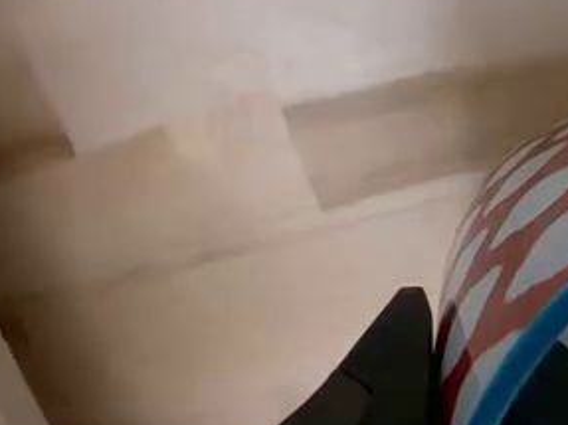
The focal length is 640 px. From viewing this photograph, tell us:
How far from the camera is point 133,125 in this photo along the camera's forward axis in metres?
0.197

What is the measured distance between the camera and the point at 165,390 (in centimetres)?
23.3

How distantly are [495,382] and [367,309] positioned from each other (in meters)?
0.128

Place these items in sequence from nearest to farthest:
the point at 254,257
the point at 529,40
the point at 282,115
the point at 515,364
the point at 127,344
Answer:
the point at 515,364, the point at 529,40, the point at 282,115, the point at 254,257, the point at 127,344

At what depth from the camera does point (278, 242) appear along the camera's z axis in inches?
7.59

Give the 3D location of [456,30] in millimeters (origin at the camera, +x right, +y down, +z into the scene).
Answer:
(42, -44, 151)

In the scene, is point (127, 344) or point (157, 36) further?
point (127, 344)

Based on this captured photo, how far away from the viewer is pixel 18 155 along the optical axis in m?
0.218

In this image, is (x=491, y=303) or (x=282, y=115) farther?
(x=282, y=115)

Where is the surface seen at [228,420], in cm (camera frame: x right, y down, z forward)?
(-1.8, 7.1, 22.7)

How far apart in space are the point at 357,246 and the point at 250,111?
48 mm

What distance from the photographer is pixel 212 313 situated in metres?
0.212

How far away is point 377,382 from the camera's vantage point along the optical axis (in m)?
0.071

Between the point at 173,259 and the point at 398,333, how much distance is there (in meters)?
0.135

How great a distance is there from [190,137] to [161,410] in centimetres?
10.4

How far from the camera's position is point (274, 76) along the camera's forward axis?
6.86 inches

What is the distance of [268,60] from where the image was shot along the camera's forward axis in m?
0.173

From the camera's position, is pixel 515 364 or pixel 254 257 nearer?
pixel 515 364

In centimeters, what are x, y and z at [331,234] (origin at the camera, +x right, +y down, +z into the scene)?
(1.4, 0.6, 18.5)

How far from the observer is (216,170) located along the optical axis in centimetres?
19.2

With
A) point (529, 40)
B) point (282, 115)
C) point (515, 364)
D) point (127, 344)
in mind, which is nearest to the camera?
point (515, 364)

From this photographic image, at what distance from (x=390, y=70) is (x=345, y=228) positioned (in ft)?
0.154
